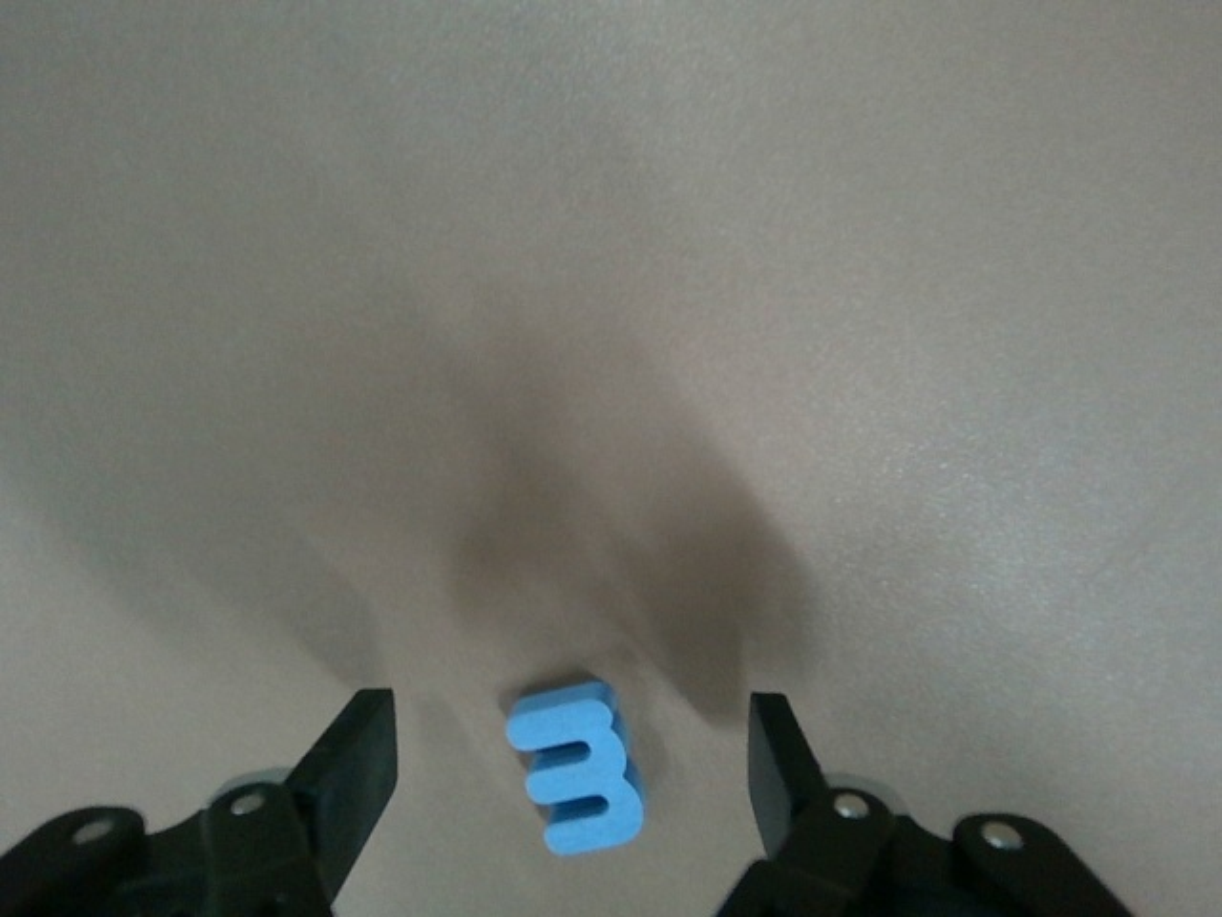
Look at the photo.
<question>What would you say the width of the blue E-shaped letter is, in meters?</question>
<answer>0.024 metres</answer>
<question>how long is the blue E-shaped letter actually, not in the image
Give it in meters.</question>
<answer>0.037 metres</answer>
